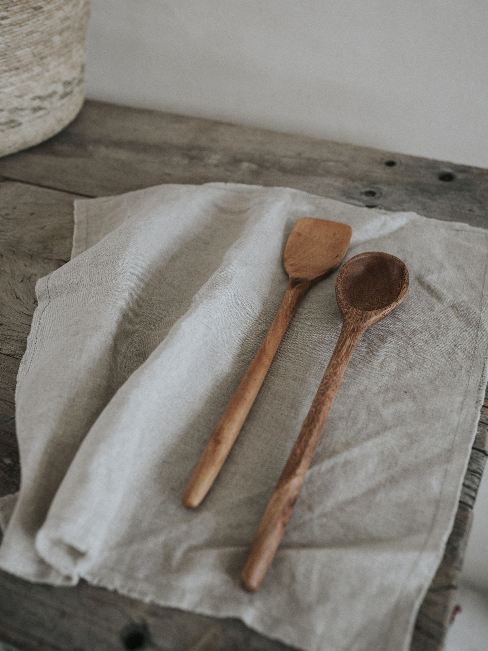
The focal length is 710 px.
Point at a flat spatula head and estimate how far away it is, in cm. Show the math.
Pixel: (315, 249)
Opposite edges: (288, 273), (346, 224)
Apparent span = √((346 − 288)² + (273 − 224)²) = 76 px
Physical span ≈ 7.1 cm
Depth = focal length × physical span ÷ apparent span = 710 × 7.1 ÷ 76 = 66.3 cm
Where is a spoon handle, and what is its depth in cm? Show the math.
Pixel: (297, 461)
Opposite edges: (247, 588), (354, 321)
Apparent span = √((354 − 247)² + (588 − 321)²) = 288 px
Physical span ≈ 20.1 cm
Depth = focal length × physical span ÷ apparent span = 710 × 20.1 ÷ 288 = 49.6 cm
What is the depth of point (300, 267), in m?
0.642
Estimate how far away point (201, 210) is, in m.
0.710
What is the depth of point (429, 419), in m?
0.538
